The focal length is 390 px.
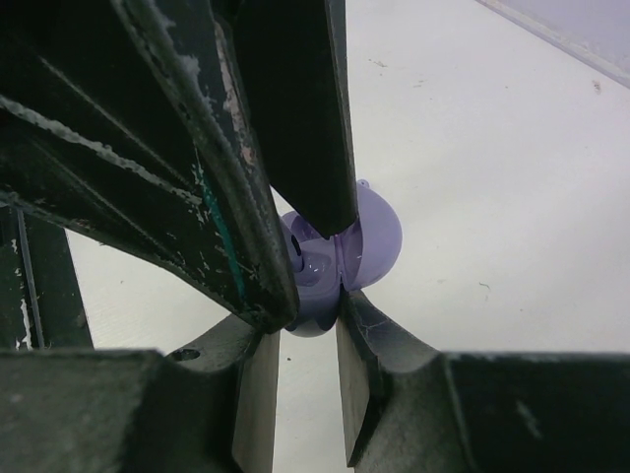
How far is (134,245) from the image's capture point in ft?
0.27

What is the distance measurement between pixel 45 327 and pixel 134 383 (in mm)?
341

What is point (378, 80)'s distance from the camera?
511mm

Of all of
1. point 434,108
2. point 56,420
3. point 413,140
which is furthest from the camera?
point 434,108

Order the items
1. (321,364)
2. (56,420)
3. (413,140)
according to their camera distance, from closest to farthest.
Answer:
(56,420) < (321,364) < (413,140)

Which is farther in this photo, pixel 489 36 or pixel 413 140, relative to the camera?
pixel 489 36

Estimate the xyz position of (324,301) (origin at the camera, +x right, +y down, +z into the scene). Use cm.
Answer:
(0.3, 1.8, 11.0)

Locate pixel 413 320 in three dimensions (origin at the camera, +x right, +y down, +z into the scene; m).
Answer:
(0.080, 0.067, 0.312)

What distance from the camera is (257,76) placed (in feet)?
0.32

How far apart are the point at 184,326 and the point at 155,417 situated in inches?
11.32

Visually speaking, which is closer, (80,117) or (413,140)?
(80,117)

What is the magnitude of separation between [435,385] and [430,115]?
476 mm

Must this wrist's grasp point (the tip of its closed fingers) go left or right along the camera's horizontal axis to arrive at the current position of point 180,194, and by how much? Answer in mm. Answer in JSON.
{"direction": "left", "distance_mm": 22}

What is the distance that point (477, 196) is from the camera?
0.39 metres

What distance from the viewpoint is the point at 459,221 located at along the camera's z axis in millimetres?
373

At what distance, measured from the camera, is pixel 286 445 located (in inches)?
10.12

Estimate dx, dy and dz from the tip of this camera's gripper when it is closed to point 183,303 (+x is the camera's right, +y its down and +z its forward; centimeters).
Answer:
(-10.7, 3.7, 16.8)

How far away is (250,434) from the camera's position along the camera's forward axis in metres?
0.07

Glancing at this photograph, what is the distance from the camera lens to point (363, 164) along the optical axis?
1.366 feet

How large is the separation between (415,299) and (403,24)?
0.48 metres

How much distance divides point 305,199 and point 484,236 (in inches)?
11.70

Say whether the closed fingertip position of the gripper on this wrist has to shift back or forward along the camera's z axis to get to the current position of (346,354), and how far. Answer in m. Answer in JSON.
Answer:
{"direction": "back", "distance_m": 0.045}

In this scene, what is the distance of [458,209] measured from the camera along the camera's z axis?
383mm

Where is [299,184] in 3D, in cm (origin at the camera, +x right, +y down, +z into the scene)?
(-0.4, -1.5, 11.3)

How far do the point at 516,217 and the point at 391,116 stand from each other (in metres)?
0.19

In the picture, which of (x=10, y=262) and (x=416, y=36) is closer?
(x=10, y=262)

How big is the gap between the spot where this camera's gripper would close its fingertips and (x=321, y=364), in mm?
161
